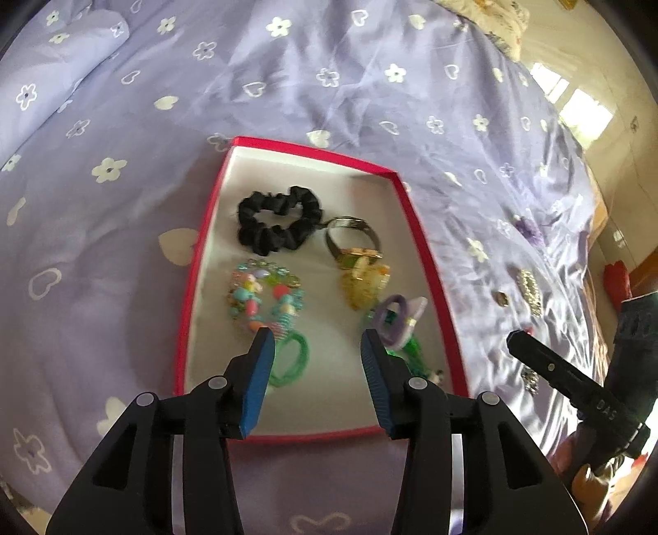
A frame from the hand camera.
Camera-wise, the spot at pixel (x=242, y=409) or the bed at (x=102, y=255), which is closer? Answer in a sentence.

Looking at the spot at pixel (x=242, y=409) and the bed at (x=102, y=255), the camera sits closer to the spot at pixel (x=242, y=409).

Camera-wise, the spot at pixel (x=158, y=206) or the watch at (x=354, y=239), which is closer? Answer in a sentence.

Looking at the spot at pixel (x=158, y=206) and the watch at (x=354, y=239), the camera sits closer to the spot at pixel (x=158, y=206).

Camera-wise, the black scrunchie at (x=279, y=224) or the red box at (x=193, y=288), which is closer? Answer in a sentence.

Looking at the black scrunchie at (x=279, y=224) and the red box at (x=193, y=288), the camera sits closer to the red box.

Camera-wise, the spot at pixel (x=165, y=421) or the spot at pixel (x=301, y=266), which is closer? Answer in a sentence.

Looking at the spot at pixel (x=165, y=421) and the spot at pixel (x=301, y=266), the camera sits closer to the spot at pixel (x=165, y=421).

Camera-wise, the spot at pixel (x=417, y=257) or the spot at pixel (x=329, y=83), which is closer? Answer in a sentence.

Looking at the spot at pixel (x=417, y=257) and the spot at pixel (x=329, y=83), the camera sits closer to the spot at pixel (x=417, y=257).

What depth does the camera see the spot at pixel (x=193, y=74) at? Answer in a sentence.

From the lens, the spot at pixel (x=193, y=74) is about 293 millimeters away.

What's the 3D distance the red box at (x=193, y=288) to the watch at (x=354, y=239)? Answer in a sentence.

The actual distance between the red box at (x=193, y=288) and the watch at (x=354, y=239) is close to 160 millimeters.

